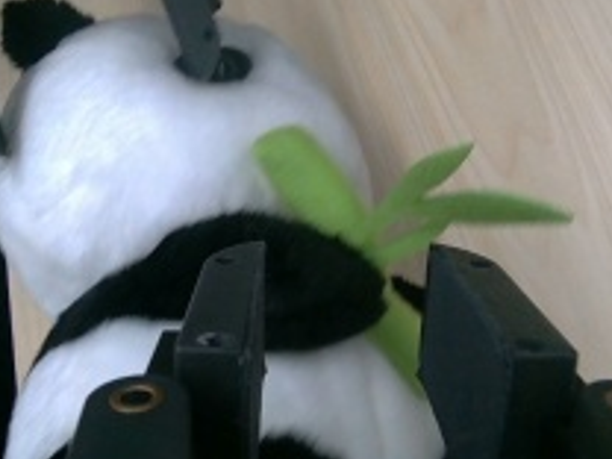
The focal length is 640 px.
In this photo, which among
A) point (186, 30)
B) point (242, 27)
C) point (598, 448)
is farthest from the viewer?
point (242, 27)

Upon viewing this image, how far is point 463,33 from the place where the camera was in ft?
1.030

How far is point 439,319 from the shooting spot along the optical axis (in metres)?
0.095

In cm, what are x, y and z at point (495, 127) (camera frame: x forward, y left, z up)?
(29.4, -8.6, 4.6)

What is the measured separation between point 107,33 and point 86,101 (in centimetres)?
2.7

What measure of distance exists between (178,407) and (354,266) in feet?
0.315

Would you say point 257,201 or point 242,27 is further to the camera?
point 242,27

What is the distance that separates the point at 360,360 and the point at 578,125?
7.56 inches

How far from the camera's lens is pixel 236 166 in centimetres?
17.0

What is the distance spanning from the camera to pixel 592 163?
281mm

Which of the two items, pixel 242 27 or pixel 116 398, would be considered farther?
pixel 242 27

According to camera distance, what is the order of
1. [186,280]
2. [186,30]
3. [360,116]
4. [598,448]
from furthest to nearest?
[360,116], [186,30], [186,280], [598,448]

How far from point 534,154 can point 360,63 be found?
94 millimetres

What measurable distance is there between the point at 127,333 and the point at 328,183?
0.064 m

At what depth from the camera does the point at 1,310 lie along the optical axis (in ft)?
1.331

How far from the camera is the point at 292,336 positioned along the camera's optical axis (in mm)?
145

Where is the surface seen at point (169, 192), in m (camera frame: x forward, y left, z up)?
(0.165, 0.036, 0.009)

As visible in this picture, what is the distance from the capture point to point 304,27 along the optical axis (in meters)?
0.329

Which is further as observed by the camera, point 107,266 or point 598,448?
point 107,266

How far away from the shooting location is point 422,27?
0.319m

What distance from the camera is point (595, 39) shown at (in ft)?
0.992

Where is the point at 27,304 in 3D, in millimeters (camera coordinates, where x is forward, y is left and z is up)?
(297, 132, -36)

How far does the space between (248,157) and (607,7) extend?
0.735ft
